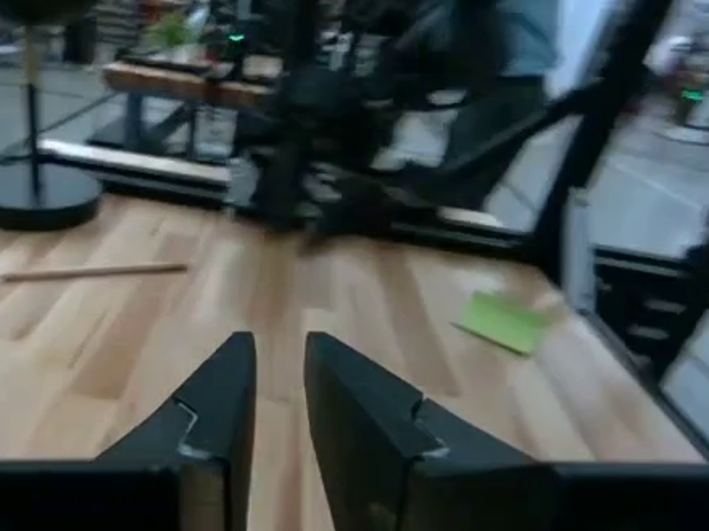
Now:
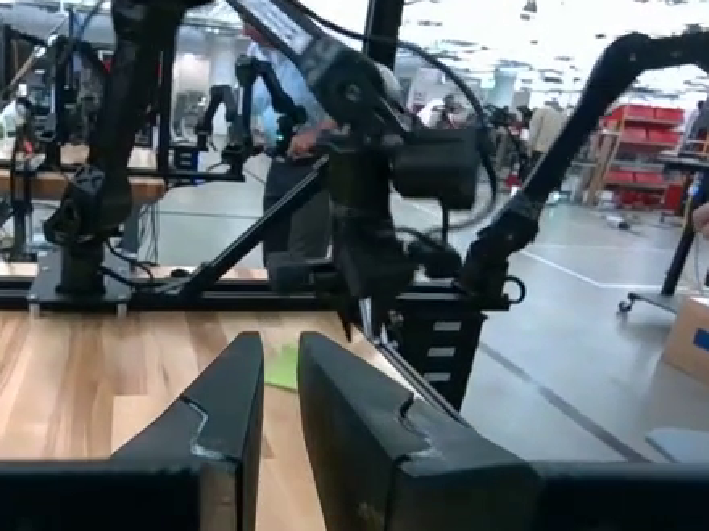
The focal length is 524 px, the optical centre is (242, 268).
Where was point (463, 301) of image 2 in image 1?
[687, 280]
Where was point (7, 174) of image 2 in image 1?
[196, 80]
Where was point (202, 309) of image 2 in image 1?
[390, 240]
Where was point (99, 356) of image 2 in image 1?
[289, 266]
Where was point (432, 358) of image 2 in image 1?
[635, 336]
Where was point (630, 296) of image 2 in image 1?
out of view
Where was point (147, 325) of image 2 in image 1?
[334, 246]
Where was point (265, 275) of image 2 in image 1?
[456, 216]
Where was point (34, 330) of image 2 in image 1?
[230, 232]
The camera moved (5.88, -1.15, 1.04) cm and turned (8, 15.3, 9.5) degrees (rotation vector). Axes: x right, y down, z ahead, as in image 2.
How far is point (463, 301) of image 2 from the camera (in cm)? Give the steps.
In image 1: (687, 280)
Lens distortion: too large to triangulate
Depth by eye ≈ 79.2 cm
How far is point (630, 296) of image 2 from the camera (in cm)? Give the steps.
In image 1: out of view, so can't triangulate
Depth by eye ≈ 331.0 cm
